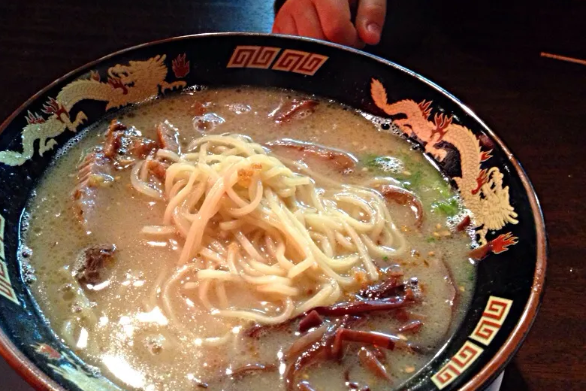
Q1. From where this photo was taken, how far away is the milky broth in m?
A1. 0.276m

